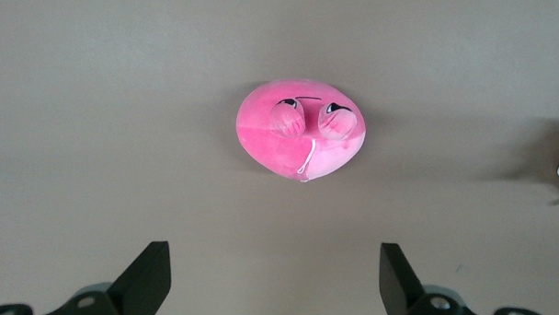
Looking at the image, does the pink plush toy at column 301, row 127 sit to the right of the end effector? Reply YES or NO.
YES
how far till the fingertips are even with the pink plush toy at column 301, row 127
[mm] Leave out the unit.
260
